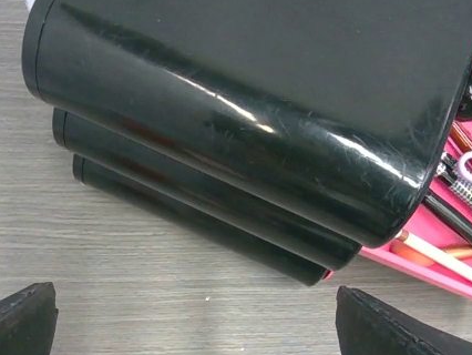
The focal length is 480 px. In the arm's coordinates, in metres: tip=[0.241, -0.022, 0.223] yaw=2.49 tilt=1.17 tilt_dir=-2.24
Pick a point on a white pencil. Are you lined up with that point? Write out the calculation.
White pencil: pixel (419, 245)
Where the gripper would land if lowered vertically: (182, 346)
Error right in the image ≈ 0.144 m
Error up in the image ≈ 0.056 m
Image right, in the arm's axes = (cos(yaw), sin(yaw)) = (cos(2.49), sin(2.49)) = (-0.795, 0.606)
Image up, in the arm's axes = (-sin(yaw), cos(yaw)) = (-0.606, -0.795)
Move = error right × image right + error up × image up = 0.144 × (-0.795, 0.606) + 0.056 × (-0.606, -0.795) = (-0.148, 0.043) m
New position = tip + move = (0.241, -0.022) + (-0.148, 0.043) = (0.093, 0.021) m
Distance to move = √((-0.148)² + 0.043²) = 0.154 m
Lined up (within 0.02 m)? 0.154 ≥ 0.02, so no
